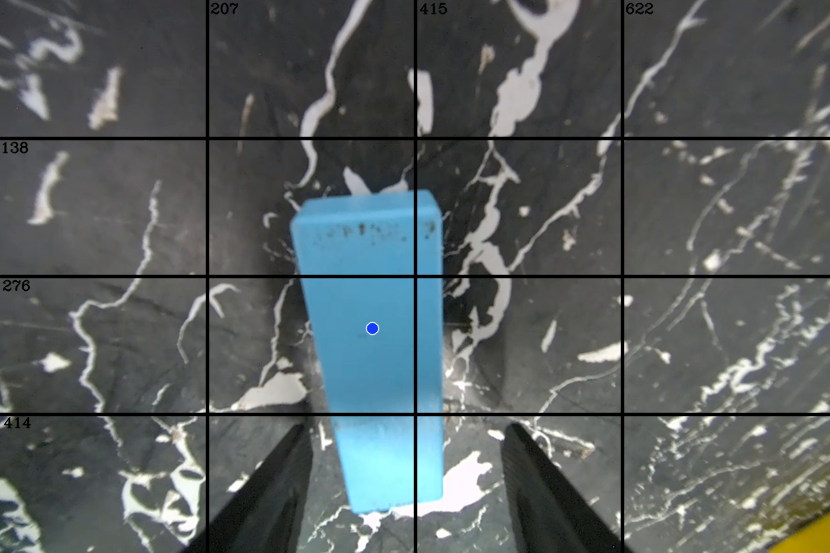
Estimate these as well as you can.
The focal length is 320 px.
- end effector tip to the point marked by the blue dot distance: 0.05 metres
